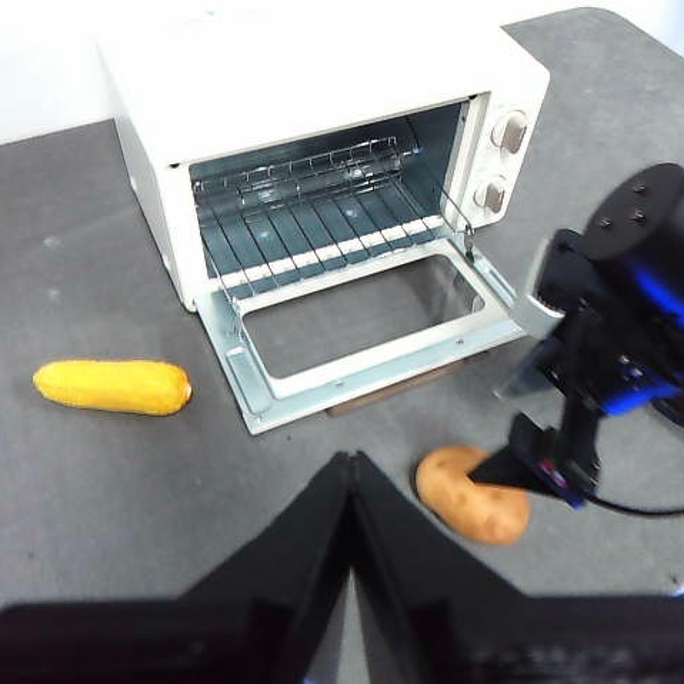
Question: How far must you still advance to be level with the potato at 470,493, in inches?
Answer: The potato at 470,493: 13.1 in.

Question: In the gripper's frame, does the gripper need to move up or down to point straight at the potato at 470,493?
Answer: Move the gripper down.

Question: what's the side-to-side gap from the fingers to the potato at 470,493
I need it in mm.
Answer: About 94 mm right.

